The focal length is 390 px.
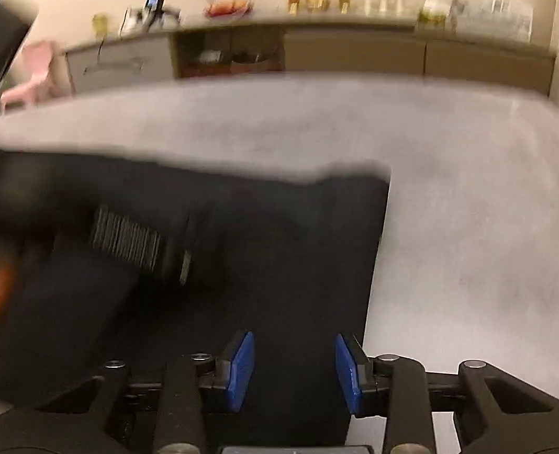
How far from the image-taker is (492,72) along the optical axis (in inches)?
52.77

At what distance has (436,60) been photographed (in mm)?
1381

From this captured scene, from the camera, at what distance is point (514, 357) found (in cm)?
19.9

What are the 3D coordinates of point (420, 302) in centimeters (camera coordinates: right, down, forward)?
(9.3, 5.0, 24.4)

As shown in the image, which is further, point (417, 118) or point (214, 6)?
point (214, 6)

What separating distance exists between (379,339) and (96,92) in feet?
6.479

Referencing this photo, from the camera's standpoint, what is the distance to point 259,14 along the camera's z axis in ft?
5.270

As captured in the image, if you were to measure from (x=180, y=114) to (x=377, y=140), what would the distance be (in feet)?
0.920

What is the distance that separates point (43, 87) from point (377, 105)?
2181 mm

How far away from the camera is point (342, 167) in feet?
1.273

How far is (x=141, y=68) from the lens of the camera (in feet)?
5.408

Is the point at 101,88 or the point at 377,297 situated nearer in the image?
the point at 377,297

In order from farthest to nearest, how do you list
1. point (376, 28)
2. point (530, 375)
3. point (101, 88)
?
point (101, 88) > point (376, 28) > point (530, 375)

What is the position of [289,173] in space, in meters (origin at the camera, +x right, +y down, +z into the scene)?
(0.010, -0.053, 0.383)

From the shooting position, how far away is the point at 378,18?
1.402 meters

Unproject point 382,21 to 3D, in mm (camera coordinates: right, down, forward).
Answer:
(403, -833, 1382)

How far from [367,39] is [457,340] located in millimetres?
1459

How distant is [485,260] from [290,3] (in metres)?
1.776

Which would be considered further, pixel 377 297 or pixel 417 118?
pixel 417 118

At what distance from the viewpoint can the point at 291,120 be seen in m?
0.488

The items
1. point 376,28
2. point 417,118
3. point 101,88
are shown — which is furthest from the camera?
point 101,88

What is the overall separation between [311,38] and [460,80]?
2.070 feet

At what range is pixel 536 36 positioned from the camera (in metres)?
1.452
